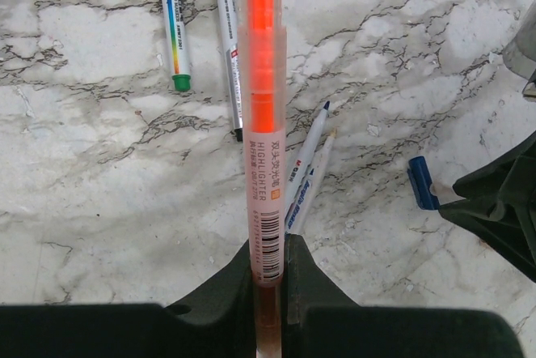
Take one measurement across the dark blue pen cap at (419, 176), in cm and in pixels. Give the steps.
Real size ≈ 4.0 cm
Endpoints: (413, 158), (430, 209)
Apparent size = √((430 - 413)² + (209 - 158)²) = 54 px
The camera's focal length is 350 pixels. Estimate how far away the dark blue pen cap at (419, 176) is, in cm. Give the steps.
Depth = focal length × real size / apparent size = 350 × 4.0 / 54 = 25.9 cm
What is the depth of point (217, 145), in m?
0.219
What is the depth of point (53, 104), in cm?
19.0
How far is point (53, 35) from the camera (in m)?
0.188
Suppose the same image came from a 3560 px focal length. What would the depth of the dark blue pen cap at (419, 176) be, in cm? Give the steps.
Depth = focal length × real size / apparent size = 3560 × 4.0 / 54 = 263.7 cm
